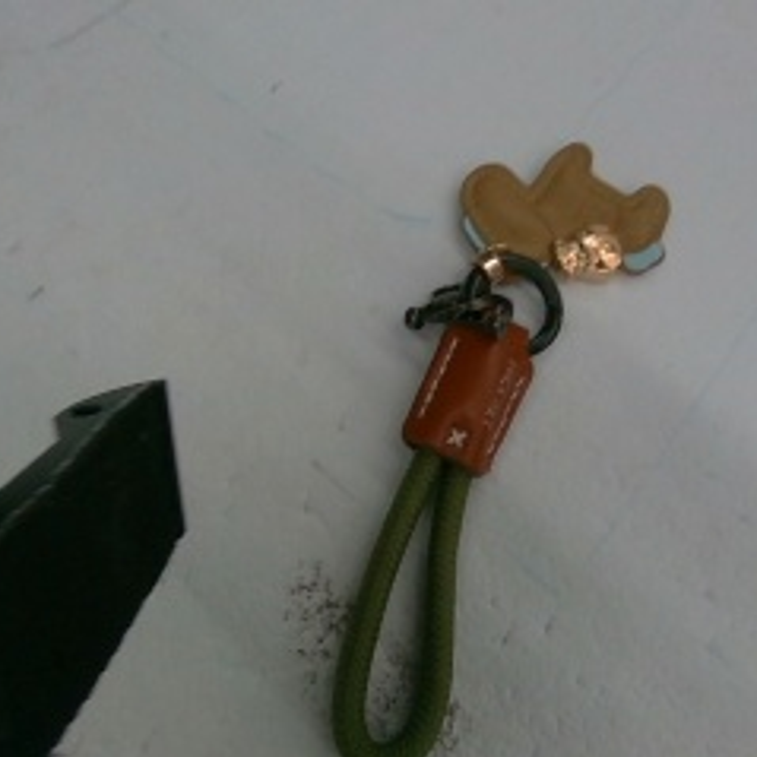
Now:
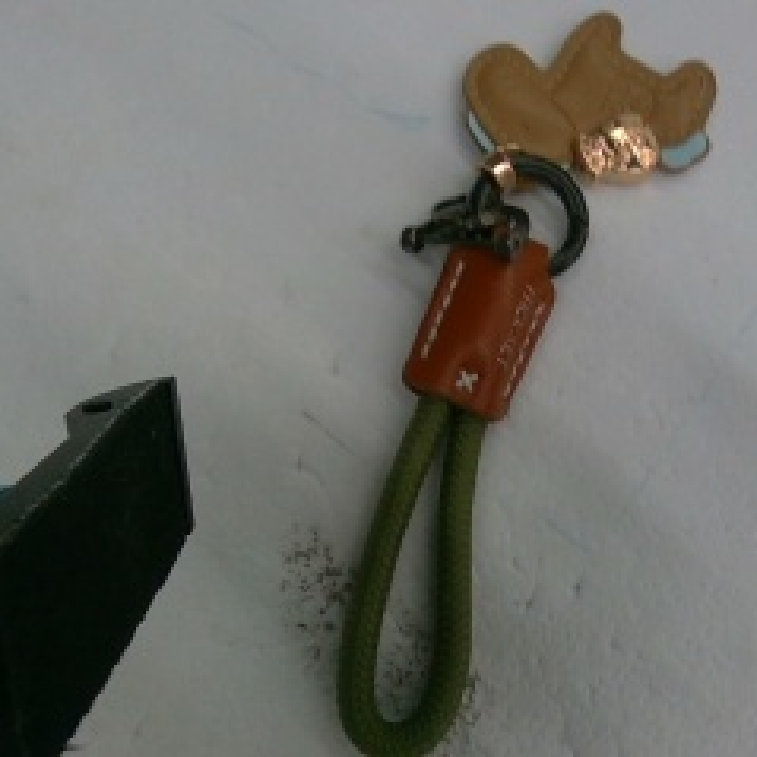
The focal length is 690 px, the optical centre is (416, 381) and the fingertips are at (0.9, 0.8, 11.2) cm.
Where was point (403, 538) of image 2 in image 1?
[397, 573]
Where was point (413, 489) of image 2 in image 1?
[407, 530]
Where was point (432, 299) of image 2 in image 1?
[429, 369]
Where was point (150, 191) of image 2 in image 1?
[190, 267]
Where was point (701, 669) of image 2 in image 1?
[656, 705]
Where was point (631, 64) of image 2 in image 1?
[600, 186]
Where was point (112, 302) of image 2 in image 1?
[150, 359]
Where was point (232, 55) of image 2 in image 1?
[268, 159]
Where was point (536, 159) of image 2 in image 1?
[520, 258]
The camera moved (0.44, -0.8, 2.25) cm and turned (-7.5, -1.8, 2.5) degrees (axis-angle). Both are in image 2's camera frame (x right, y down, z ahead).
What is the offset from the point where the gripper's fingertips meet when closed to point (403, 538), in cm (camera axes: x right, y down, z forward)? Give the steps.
Match in image 1: (397, 573)
Lens distortion: small
Without the rotation = (397, 573) rotated by (7.5, 1.8, -2.5) degrees = (425, 479)
Parallax in y = 479 − 538 = -59 px
Pixels from centre = 479 − 381 = 98 px
Depth = (focal length × move down − pixels from centre × move ahead) / parallax = (690 × (-0.8) − 98 × 2.25) / (-59) = (-552 − 220.5) / (-59) = -772.5 / (-59) = 13.1 cm
Right of the camera = (x − centre x) × depth / focal length = (403 − 416) × 13.1 / 690 = -0.2 cm
Down from the camera = (y − centre y) × depth / focal length = (538 − 381) × 13.1 / 690 = 3.0 cm
From the fingertips = (right, down, depth) − fingertips = (-0.2, 3.0, 13.1) − (0.9, 0.8, 11.2) = (-1.1, 2.2, 1.9) cm
Between the fingers? no
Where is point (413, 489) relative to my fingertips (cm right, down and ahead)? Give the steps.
Match in image 1: (407, 530)
Lens distortion: small
Without the rotation = (407, 530) rotated by (7.5, 1.8, -2.5) degrees = (433, 437)
Parallax in y = 437 − 489 = -52 px
Pixels from centre = 437 − 381 = 56 px
Depth = (focal length × move down − pixels from centre × move ahead) / parallax = (690 × (-0.8) − 56 × 2.25) / (-52) = (-552 − 126) / (-52) = -678 / (-52) = 13.0 cm
Right of the camera = (x − centre x) × depth / focal length = (413 − 416) × 13.0 / 690 = -0.1 cm
Down from the camera = (y − centre y) × depth / focal length = (489 − 381) × 13.0 / 690 = 2.0 cm
From the fingertips = (right, down, depth) − fingertips = (-0.1, 2.0, 13.0) − (0.9, 0.8, 11.2) = (-1.0, 1.2, 1.8) cm
Between the fingers? maybe
